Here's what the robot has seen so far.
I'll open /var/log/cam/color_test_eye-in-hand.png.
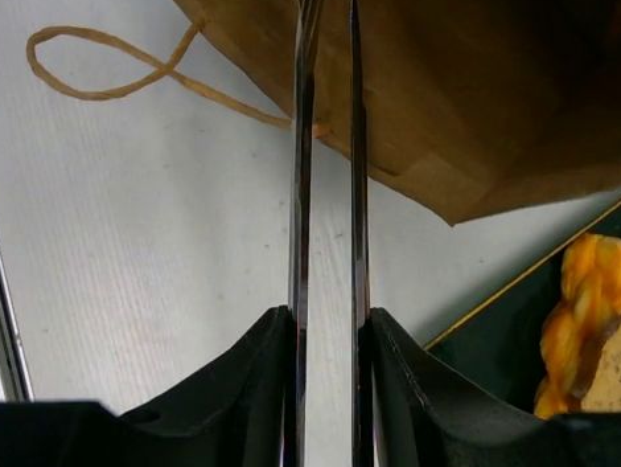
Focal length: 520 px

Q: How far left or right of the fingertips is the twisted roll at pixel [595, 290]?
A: 186 millimeters to the right
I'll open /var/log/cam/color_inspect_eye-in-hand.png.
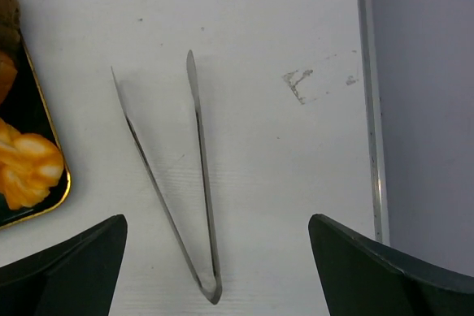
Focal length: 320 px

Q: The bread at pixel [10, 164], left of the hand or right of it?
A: left
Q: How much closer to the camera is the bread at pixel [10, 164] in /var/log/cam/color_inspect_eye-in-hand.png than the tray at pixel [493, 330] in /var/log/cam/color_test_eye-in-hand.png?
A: 68 millimeters
